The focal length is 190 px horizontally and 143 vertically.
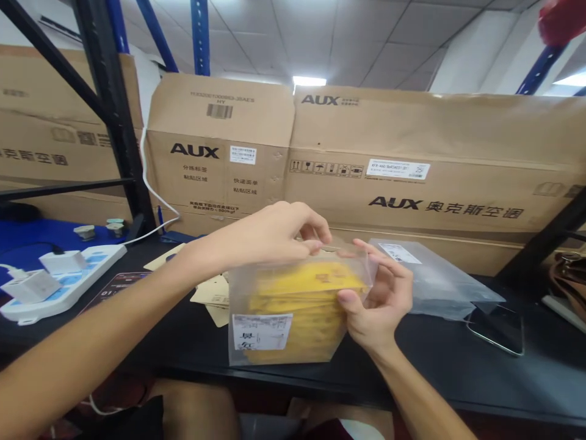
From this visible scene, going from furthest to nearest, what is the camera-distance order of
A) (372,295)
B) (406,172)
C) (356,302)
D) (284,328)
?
(406,172) → (372,295) → (284,328) → (356,302)

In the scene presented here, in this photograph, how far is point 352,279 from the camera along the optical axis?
0.217m

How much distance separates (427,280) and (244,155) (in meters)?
0.586

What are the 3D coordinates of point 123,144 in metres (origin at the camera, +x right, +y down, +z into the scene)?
(-0.411, -0.242, 0.464)

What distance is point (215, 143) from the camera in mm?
474

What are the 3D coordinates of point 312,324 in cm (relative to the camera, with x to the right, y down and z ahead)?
(2.4, 16.9, 23.5)

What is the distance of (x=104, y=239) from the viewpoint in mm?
570

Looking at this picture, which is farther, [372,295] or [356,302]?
[372,295]

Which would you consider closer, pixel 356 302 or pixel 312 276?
pixel 356 302

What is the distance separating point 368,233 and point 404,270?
0.346 meters

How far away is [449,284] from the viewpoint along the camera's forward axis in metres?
0.415

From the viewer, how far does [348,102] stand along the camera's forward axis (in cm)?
43.7

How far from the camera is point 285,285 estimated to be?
199mm

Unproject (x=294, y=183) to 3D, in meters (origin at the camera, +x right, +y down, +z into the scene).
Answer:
(0.005, -0.127, 0.507)

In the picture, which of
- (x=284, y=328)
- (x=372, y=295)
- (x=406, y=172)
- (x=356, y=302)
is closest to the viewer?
(x=356, y=302)

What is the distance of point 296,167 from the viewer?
1.606 ft

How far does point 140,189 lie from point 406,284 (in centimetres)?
67.8

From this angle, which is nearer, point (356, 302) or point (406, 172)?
point (356, 302)

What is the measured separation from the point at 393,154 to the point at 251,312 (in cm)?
51.0

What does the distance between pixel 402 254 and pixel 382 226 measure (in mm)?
109

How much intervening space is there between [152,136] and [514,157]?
2.851 feet

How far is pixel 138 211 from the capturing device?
0.572 metres

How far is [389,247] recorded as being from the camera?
1.625ft
